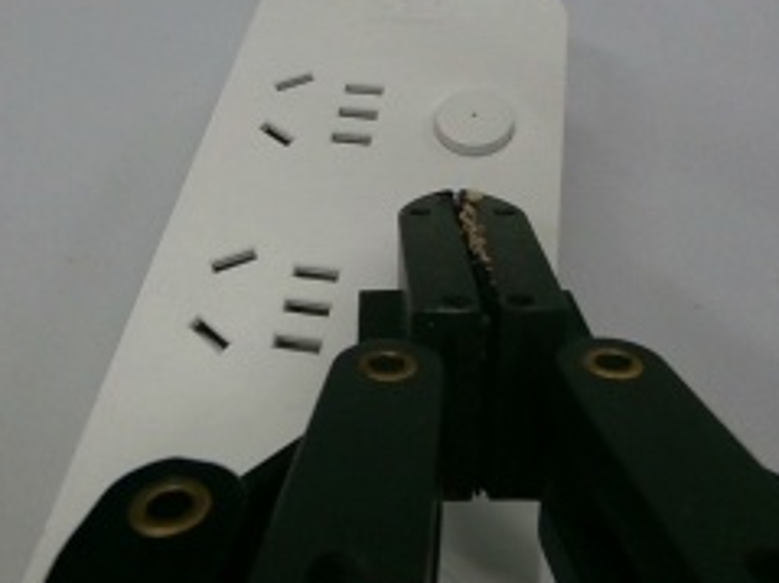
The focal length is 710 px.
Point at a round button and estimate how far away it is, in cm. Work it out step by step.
Location: (477, 122)
Endpoints: (435, 122), (513, 122)
Size in pixels = 513 - 435 = 78 px
True size: about 1.4 cm
Distance = focal length * true size / size in pixels = 710 * 1.4 / 78 = 12.7 cm
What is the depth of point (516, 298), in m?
0.079
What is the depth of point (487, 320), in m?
0.079
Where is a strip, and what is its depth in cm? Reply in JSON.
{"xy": [356, 193], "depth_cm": 12.6}
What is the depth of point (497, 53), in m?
0.145
